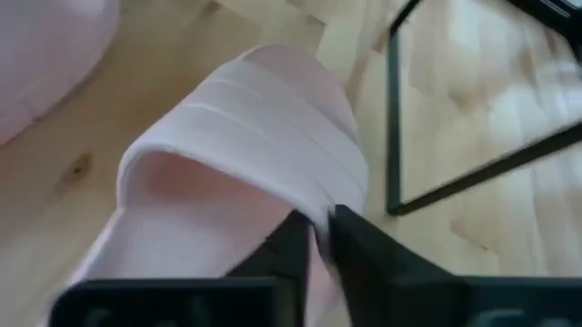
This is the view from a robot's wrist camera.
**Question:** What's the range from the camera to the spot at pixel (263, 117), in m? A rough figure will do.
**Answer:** 0.12 meters.

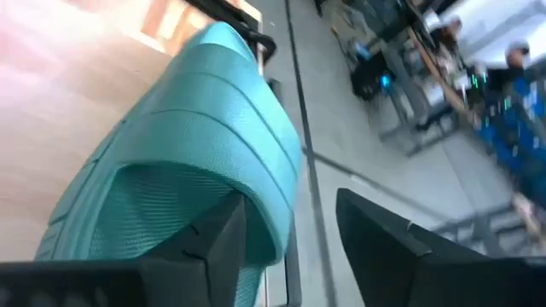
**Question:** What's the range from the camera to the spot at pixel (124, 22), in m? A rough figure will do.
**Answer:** 0.44 meters.

